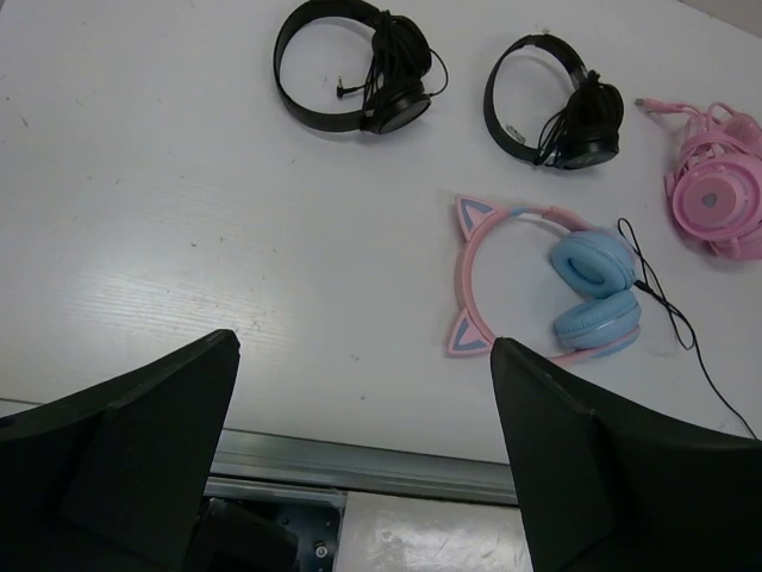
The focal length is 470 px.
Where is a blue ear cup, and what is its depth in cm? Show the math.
Pixel: (593, 261)
Edges: (567, 235), (622, 290)
Size in the image = sqrt((622 - 567)^2 + (290 - 235)^2) = 78 px
Real size ≈ 8.2 cm
Distance = focal length * real size / size in the image = 470 * 8.2 / 78 = 49.4 cm
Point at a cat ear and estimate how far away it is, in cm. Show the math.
Pixel: (467, 340)
Edges: (448, 351), (478, 329)
Size in the image = sqrt((478 - 448)^2 + (351 - 329)^2) = 37 px
Real size ≈ 4.1 cm
Distance = focal length * real size / size in the image = 470 * 4.1 / 37 = 52.1 cm
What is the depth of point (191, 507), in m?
0.116
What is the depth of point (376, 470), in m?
0.458
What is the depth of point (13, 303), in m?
0.392
